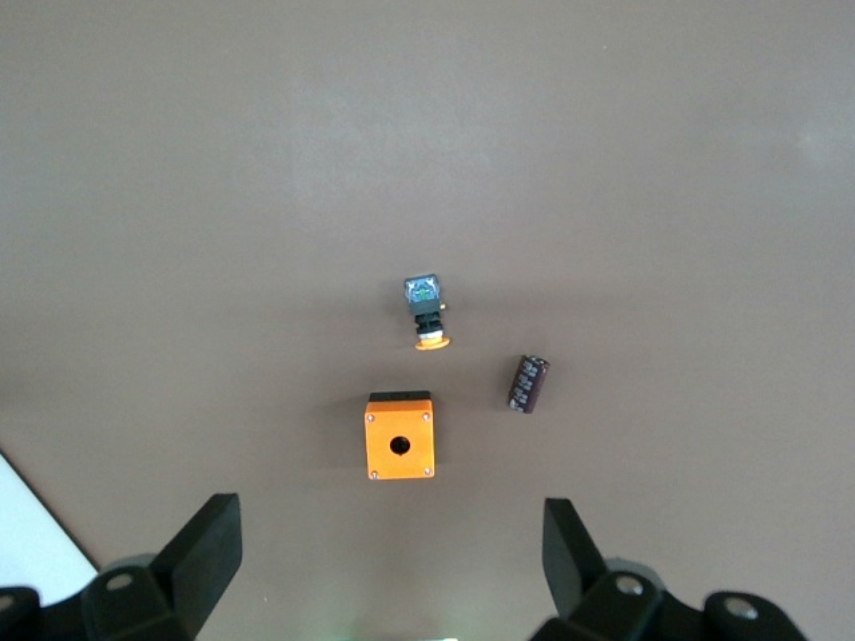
the button at pixel (x=426, y=313) sideways correction = right 1 centimeter
measured fingertip distance to the orange cube at pixel (x=401, y=437) = 40 centimeters
the button at pixel (x=426, y=313) forward offset from the gripper tips along the gripper's pointing direction = 40 centimeters
